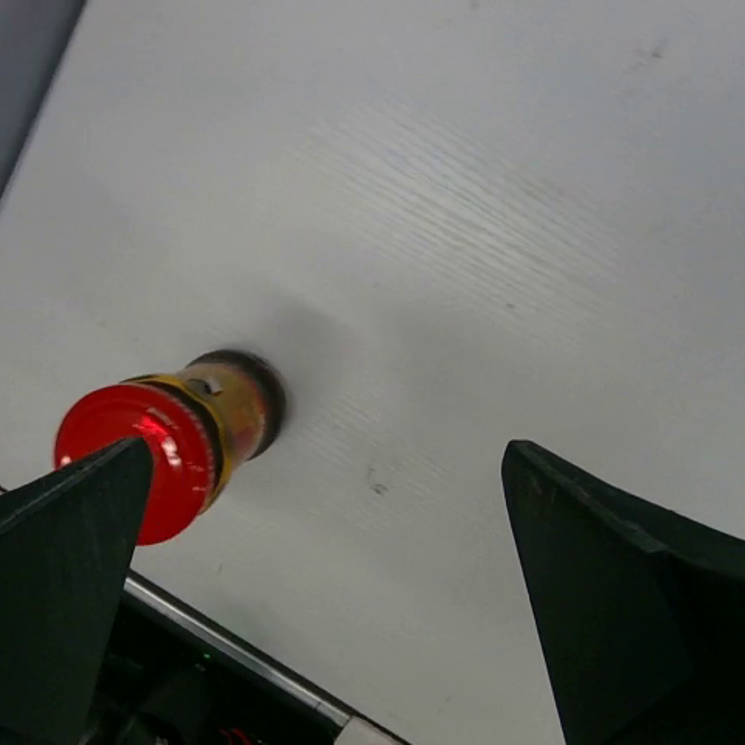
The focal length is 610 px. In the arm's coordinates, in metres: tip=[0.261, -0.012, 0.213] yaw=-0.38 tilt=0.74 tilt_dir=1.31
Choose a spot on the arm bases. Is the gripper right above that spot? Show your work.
Arm bases: pixel (214, 652)
Where the gripper would land: (380, 359)
Gap right in the picture: about -0.107 m
Gap up in the picture: about -0.195 m
Picture right, in the arm's axes = (cos(yaw), sin(yaw)) = (cos(-0.38), sin(-0.38)) = (0.929, -0.371)
Picture up, in the arm's axes = (-sin(yaw), cos(yaw)) = (0.371, 0.929)
Move = gap right * picture right + gap up * picture up = -0.107 * (0.929, -0.371) + (-0.195) * (0.371, 0.929) = (-0.172, -0.141) m
Goal = tip + move = (0.261, -0.012) + (-0.172, -0.141) = (0.089, -0.153) m
Length of the move = sqrt((-0.172)^2 + (-0.141)^2) = 0.222 m
Lined up (within 0.02 m)? 0.222 >= 0.02, so no
